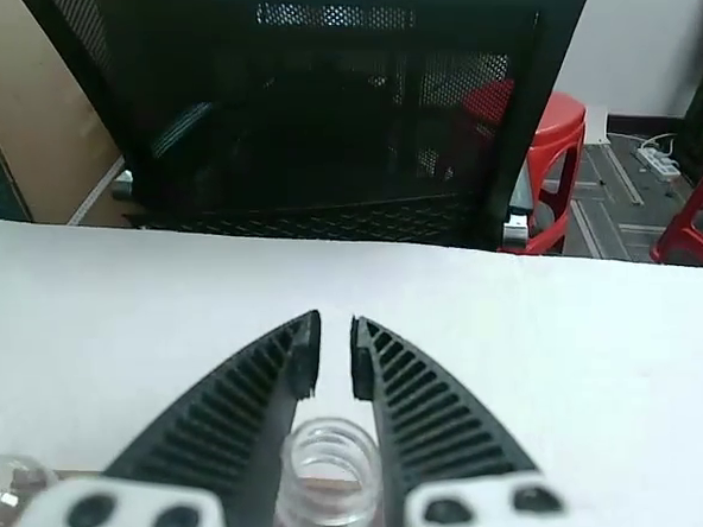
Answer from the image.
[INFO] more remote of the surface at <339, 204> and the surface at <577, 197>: surface at <577, 197>
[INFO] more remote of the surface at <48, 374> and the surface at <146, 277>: surface at <146, 277>
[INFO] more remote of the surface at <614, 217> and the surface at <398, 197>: surface at <614, 217>
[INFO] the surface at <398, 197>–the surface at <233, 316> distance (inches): 10.1
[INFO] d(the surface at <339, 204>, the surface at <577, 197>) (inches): 59.5
